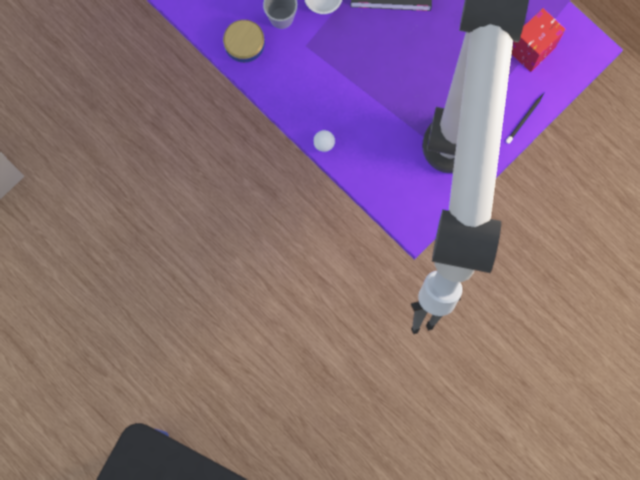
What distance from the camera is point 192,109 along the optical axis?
11.466ft

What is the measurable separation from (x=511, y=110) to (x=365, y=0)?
1.242 ft

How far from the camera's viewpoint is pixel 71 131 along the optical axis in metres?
3.486

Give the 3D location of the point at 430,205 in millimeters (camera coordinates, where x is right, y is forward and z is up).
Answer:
(225, 2648, 70)

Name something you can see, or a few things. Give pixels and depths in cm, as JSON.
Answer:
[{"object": "ball", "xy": [324, 141], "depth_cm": 263.0}, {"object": "pen", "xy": [524, 119], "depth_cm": 267.0}]

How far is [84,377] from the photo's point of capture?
3.368 metres

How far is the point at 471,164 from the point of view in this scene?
2061 mm

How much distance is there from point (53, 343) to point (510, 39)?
1761 millimetres

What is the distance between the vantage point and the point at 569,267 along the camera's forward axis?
341.2 centimetres

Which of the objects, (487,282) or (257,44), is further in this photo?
(487,282)

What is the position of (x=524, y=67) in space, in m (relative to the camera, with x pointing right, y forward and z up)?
(0.424, 2.699, 0.358)

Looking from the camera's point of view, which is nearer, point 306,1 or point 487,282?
point 306,1

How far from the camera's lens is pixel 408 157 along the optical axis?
266.6 centimetres

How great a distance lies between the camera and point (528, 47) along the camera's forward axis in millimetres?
2598

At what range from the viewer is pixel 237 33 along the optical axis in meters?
2.679

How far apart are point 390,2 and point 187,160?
0.962 meters

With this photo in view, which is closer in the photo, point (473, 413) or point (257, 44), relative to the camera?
point (257, 44)

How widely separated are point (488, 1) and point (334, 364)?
1532 millimetres
